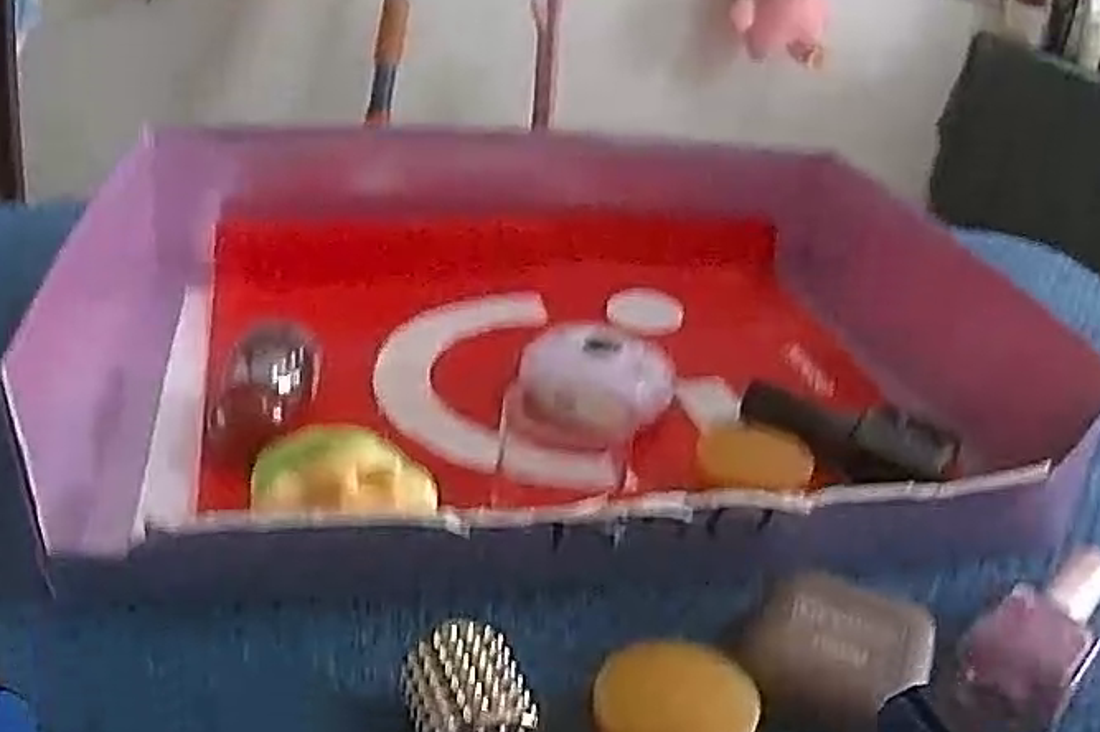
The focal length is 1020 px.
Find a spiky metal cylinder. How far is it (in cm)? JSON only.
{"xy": [469, 711], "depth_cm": 20.4}
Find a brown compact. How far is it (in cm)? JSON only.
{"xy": [836, 653], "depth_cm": 22.6}
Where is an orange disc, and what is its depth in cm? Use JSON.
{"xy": [675, 711], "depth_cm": 21.1}
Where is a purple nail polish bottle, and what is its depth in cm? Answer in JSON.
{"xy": [1034, 656], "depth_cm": 22.4}
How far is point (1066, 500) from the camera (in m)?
0.28
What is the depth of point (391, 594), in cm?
25.6
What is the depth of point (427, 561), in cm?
24.4
